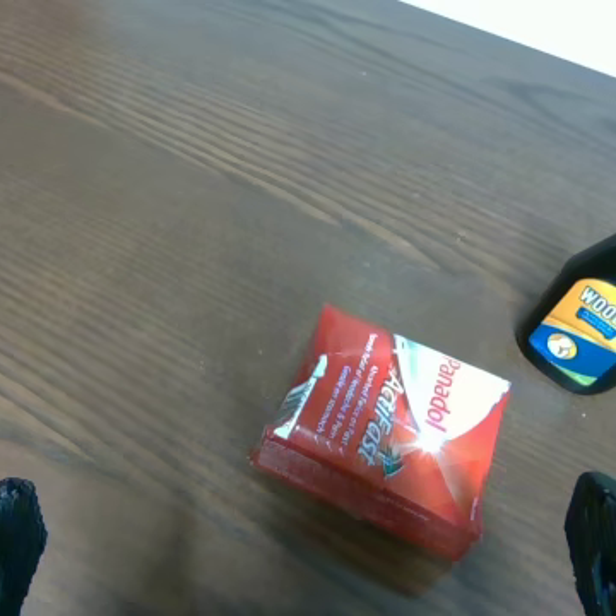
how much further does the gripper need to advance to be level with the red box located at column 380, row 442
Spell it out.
Eighty-nine millimetres
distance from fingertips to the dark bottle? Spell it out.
One hundred ninety-six millimetres
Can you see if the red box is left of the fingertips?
No
